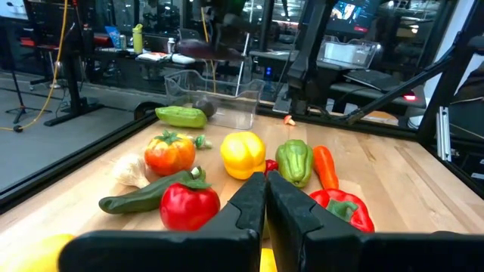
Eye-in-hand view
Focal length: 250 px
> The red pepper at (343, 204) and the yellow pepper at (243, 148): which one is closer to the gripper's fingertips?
red pepper
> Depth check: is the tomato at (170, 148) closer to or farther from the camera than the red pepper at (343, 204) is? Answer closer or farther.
farther
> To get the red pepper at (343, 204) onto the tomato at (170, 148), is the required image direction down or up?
up
